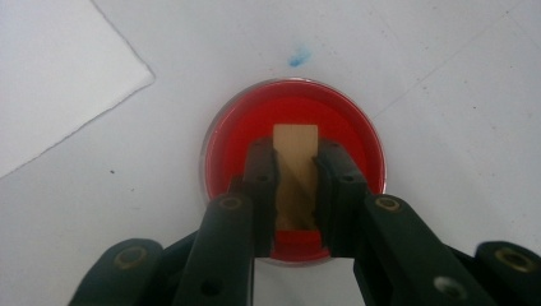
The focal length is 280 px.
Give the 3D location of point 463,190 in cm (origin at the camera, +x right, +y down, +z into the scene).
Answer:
(9.7, 1.9, 13.8)

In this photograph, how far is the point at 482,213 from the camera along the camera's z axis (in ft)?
0.449

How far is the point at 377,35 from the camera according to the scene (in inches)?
5.71

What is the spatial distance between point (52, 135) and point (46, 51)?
4.0 centimetres

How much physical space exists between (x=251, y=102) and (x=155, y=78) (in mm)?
49

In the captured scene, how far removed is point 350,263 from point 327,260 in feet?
0.061

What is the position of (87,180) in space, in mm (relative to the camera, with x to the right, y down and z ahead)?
(-78, 12, 118)

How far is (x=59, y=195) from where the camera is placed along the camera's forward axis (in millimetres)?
116

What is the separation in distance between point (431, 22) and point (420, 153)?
7.4 centimetres

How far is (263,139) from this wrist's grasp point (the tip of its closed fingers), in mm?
17

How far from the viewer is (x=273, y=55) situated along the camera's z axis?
0.448 ft

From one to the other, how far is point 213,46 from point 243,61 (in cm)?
1.6

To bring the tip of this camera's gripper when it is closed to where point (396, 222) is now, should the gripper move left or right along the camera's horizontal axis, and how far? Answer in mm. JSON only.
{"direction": "right", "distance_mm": 20}

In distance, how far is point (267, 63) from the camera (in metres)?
0.136

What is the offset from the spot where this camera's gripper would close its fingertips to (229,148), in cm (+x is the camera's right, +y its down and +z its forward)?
(-2.6, -0.8, 0.2)

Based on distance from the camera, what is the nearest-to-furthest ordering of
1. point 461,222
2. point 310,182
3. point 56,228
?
point 310,182, point 56,228, point 461,222

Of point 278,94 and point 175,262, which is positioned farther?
point 278,94

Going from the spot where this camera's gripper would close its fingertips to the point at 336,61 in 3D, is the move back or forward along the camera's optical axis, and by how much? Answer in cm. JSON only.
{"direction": "forward", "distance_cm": 2.8}

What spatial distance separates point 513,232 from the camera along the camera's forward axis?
0.137 metres

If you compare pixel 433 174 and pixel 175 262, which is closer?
pixel 175 262

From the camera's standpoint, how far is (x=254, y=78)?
0.438 ft

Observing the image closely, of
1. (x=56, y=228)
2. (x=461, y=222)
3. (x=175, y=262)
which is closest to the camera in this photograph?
(x=175, y=262)

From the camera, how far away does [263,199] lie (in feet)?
0.244

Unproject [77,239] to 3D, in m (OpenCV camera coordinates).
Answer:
(-0.080, 0.036, 0.114)

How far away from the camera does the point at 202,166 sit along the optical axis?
11.3 cm

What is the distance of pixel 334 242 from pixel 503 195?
11.8 cm
